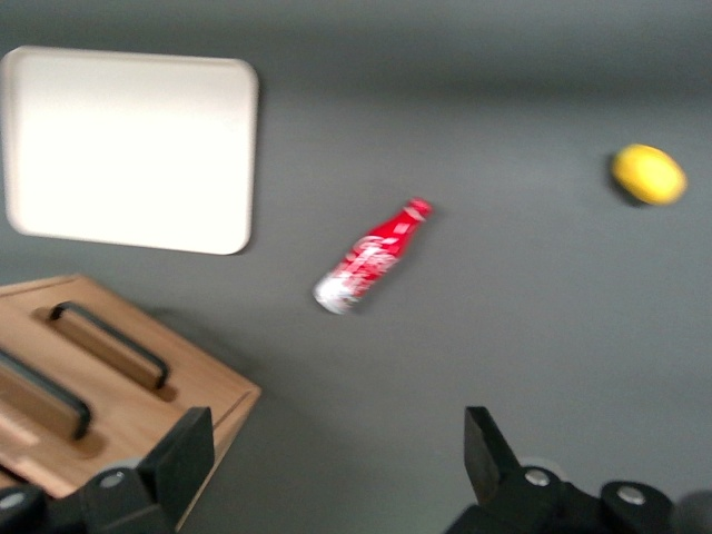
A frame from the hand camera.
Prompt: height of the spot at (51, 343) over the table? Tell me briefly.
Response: It's 18.7 centimeters up.

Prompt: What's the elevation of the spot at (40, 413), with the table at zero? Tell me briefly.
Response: It's 28.2 centimeters up.

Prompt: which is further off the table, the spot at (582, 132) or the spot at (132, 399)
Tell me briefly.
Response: It's the spot at (132, 399).

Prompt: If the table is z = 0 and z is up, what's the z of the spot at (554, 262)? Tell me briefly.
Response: It's 0.0 centimeters up.

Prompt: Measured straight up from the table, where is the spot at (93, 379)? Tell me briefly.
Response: Its height is 20.0 centimeters.

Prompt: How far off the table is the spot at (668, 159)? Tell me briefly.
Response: It's 2.8 centimeters up.

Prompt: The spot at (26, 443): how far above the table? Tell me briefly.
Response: It's 30.8 centimeters up.

